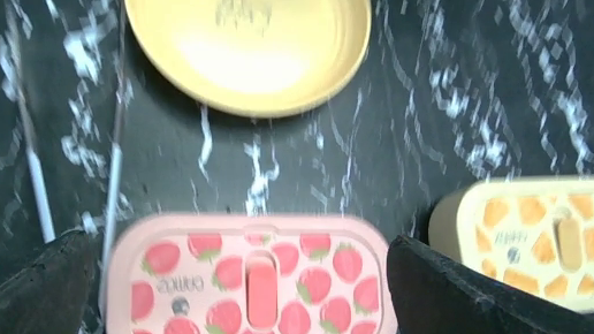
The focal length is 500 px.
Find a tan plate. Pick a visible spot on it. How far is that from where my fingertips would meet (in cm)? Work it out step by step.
Where the fingertips would meet: at (237, 243), depth ≈ 14.9 cm
Tan plate: at (252, 27), depth ≈ 40.8 cm
Forward = object depth - fingertip depth = 40.8 - 14.9 = 25.9 cm
Right of the fingertips ≈ 0.8 cm
Down from the fingertips ≈ -14.7 cm
Straight-line distance = √(forward² + right² + down²) = √(25.9² + 0.8² + (-14.7)²) = 29.8 cm
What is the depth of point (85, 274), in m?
0.149
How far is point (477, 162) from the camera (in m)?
0.433
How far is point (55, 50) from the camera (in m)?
0.372
